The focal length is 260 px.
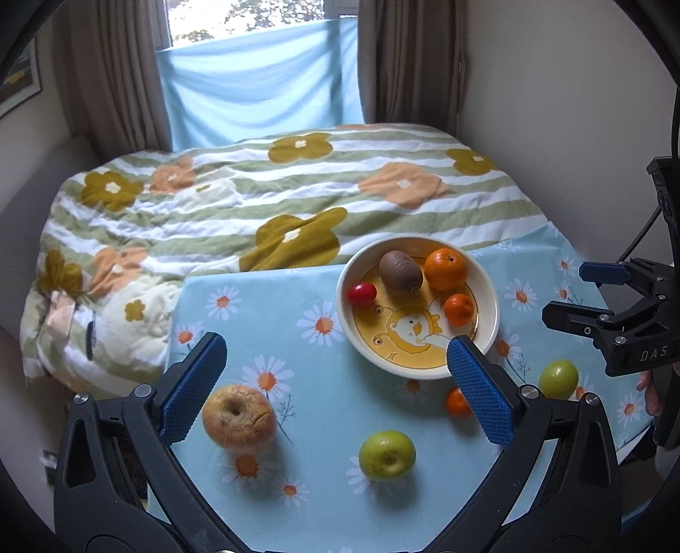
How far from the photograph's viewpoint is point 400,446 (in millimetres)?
173

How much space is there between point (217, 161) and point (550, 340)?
1.15 meters

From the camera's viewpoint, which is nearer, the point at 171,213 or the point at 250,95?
the point at 171,213

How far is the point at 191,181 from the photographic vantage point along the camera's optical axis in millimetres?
897

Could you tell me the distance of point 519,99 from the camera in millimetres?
743

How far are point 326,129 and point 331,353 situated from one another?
1087mm

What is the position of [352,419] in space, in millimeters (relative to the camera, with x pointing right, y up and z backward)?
(14, -163, -232)

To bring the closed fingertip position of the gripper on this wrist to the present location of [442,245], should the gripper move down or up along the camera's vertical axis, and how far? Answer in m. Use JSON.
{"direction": "up", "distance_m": 0.054}

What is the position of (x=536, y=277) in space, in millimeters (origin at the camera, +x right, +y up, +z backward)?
(318, -29, -333)

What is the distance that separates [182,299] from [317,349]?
0.21 metres

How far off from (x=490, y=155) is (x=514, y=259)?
992 millimetres

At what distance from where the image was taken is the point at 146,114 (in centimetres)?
94.5

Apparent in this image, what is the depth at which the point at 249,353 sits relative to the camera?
0.28 meters

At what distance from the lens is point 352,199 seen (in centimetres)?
75.9

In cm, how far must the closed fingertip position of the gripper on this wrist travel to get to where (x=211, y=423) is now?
16.0

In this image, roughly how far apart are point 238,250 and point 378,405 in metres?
0.55

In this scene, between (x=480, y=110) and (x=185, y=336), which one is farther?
(x=480, y=110)

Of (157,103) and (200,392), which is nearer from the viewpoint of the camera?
(200,392)

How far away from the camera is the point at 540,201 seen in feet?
2.69

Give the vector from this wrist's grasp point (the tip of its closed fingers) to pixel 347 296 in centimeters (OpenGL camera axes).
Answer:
(1.1, -0.8, -17.5)

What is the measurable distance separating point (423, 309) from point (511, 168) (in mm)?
1050

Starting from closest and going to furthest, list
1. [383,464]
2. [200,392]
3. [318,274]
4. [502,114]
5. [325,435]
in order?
[200,392]
[383,464]
[325,435]
[318,274]
[502,114]

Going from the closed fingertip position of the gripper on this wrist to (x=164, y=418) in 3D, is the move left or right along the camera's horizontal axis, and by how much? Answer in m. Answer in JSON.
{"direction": "left", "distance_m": 0.053}

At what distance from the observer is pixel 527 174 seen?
2.819 ft

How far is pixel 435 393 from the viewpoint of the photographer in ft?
0.80

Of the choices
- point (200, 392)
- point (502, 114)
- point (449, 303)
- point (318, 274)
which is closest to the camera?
point (200, 392)

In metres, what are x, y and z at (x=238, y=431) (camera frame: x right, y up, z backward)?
(-0.084, -0.143, -0.173)
